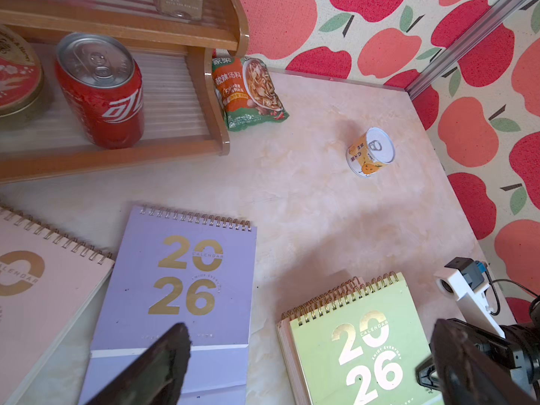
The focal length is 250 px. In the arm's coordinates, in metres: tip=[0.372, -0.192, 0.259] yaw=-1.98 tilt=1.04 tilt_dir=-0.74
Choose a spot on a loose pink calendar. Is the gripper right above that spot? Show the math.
Loose pink calendar: at (29, 301)
Going straight down, the gripper lands at: (203, 332)
Error right in the image ≈ -0.150 m
Error up in the image ≈ 0.022 m
Image right, in the arm's axes = (cos(yaw), sin(yaw)) = (cos(-1.98), sin(-1.98)) = (-0.398, -0.917)
Image up, in the arm's axes = (-sin(yaw), cos(yaw)) = (0.917, -0.398)
Move = error right × image right + error up × image up = -0.150 × (-0.398, -0.917) + 0.022 × (0.917, -0.398) = (0.080, 0.129) m
New position = tip + move = (0.372, -0.192) + (0.080, 0.129) = (0.452, -0.063) m
Length of the move = √(0.080² + 0.129²) = 0.152 m
Lined up (within 0.02 m)? 0.152 ≥ 0.02, so no
